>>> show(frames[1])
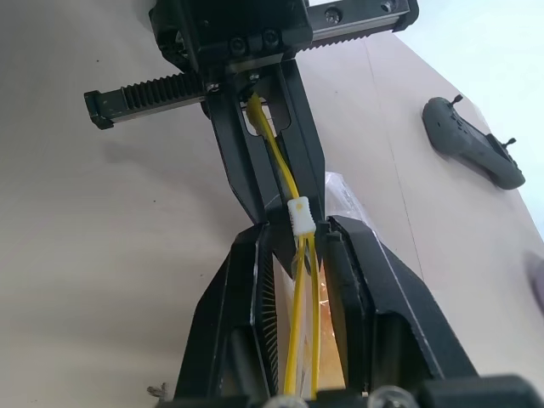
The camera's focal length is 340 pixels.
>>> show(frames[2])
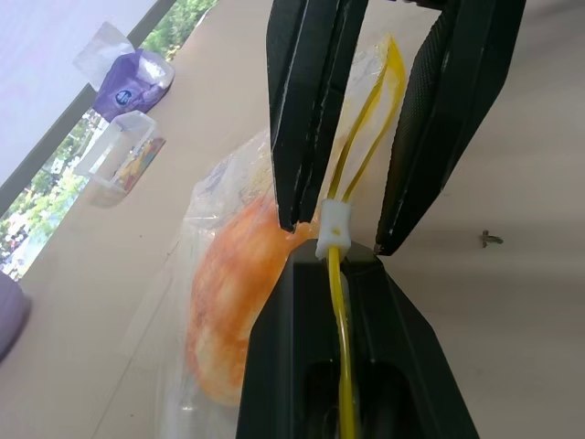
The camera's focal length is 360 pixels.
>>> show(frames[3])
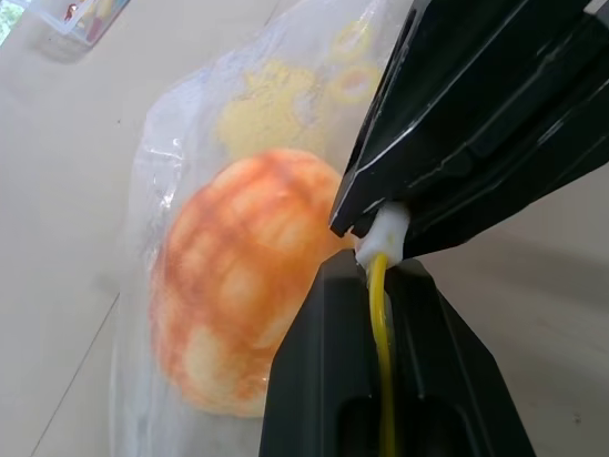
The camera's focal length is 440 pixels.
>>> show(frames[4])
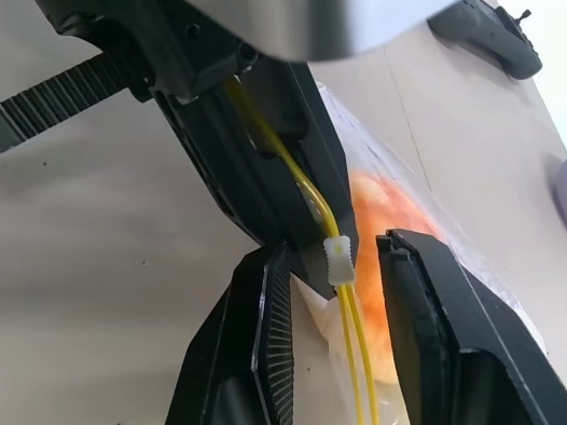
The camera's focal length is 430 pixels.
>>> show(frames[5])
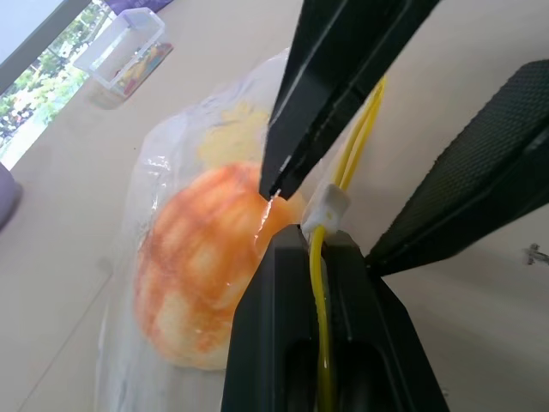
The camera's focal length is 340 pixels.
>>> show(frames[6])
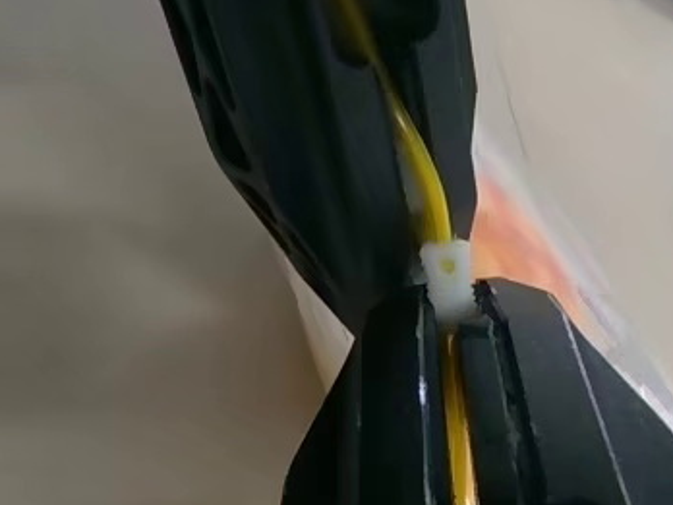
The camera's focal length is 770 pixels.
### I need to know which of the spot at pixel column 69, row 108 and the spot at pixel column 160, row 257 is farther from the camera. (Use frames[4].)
spot at pixel column 160, row 257

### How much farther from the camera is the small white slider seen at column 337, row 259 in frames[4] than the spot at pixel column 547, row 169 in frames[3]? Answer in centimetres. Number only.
3.9

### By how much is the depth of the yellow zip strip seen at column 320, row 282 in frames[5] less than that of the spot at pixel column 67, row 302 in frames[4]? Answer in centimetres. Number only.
3.8

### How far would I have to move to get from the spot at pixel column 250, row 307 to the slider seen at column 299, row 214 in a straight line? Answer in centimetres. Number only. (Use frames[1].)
4.0

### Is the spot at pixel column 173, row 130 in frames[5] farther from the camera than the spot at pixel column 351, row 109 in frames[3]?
Yes

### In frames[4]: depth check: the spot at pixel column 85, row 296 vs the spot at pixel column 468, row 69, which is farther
spot at pixel column 468, row 69

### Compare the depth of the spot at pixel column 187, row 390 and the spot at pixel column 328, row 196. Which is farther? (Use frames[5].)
spot at pixel column 187, row 390

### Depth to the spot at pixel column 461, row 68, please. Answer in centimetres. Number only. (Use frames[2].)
6.9

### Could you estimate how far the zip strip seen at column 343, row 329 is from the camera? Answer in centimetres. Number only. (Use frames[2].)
6.3

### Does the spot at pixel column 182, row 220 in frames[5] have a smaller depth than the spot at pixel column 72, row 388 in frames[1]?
No

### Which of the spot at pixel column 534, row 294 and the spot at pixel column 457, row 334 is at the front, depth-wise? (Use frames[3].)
spot at pixel column 457, row 334

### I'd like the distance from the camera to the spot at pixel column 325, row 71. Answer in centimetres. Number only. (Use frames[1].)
30.7

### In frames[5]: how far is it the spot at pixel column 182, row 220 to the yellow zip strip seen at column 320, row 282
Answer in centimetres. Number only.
7.8

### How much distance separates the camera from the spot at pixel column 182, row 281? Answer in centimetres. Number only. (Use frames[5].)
12.2

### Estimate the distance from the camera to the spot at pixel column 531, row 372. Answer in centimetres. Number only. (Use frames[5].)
8.6

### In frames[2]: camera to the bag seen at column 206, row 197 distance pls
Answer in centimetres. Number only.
25.2

